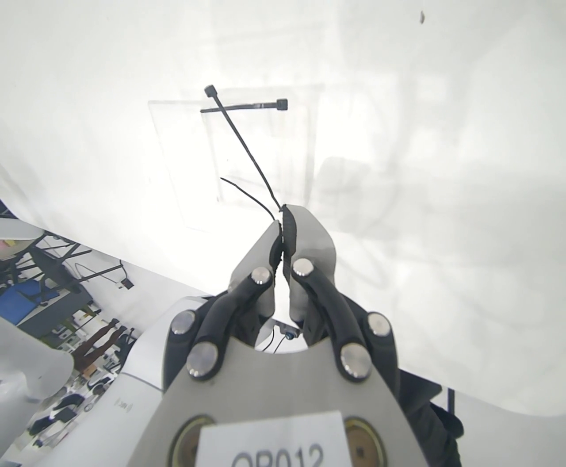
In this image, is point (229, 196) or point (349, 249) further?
point (229, 196)

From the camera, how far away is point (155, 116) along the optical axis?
177 millimetres

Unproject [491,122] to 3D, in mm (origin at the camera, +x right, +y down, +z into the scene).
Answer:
(106, -52, 102)

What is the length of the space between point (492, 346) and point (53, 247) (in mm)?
3204

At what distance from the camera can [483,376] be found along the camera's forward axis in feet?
0.609

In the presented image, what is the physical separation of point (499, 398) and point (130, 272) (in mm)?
2810

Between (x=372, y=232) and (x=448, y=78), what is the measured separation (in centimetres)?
9.8

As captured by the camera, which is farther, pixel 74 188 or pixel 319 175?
pixel 74 188

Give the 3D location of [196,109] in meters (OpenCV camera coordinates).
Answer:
(-0.071, -0.092, 0.159)

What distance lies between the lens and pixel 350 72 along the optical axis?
0.113 meters

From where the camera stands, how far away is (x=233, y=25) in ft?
0.398

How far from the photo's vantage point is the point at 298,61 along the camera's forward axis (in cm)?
11.9

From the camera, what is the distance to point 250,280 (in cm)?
8.1

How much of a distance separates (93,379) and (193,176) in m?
5.671

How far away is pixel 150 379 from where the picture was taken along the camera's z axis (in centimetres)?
39.8

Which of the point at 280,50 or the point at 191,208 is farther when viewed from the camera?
the point at 191,208

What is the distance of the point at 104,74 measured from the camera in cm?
17.4
